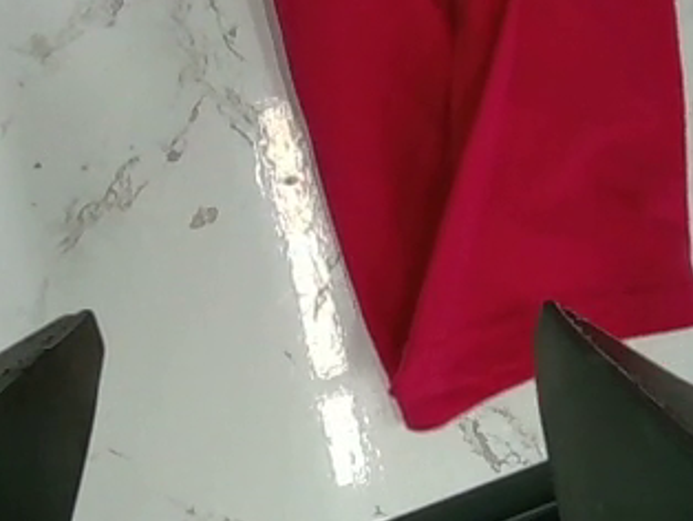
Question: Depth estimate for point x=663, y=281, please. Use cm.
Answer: 37.3 cm

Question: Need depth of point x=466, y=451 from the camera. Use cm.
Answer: 36.2 cm

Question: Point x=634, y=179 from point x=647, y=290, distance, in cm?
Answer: 4.8 cm

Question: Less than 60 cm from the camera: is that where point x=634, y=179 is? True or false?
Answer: true

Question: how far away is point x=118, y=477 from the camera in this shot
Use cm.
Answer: 31.2 cm

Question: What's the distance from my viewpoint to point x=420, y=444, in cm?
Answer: 35.3 cm

